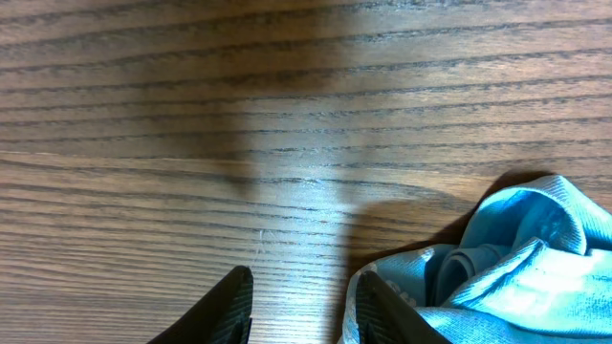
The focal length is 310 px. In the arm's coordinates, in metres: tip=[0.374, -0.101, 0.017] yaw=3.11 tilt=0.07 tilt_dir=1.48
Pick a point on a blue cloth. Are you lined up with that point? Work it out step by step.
Blue cloth: pixel (519, 283)
Going straight down, the gripper lands at: (305, 228)
Error right in the image ≈ 0.070 m
Error up in the image ≈ -0.004 m
Image right, in the arm's axes = (cos(yaw), sin(yaw)) = (cos(3.11), sin(3.11)) = (-1.000, 0.032)
Image up, in the arm's axes = (-sin(yaw), cos(yaw)) = (-0.032, -1.000)
Move = error right * image right + error up * image up = 0.070 * (-1.000, 0.032) + (-0.004) * (-0.032, -1.000) = (-0.070, 0.006) m
New position = tip + move = (0.374, -0.101) + (-0.070, 0.006) = (0.304, -0.095) m
Distance to move = sqrt((-0.070)^2 + 0.006^2) = 0.070 m
Lined up (within 0.02 m)? 0.070 >= 0.02, so no
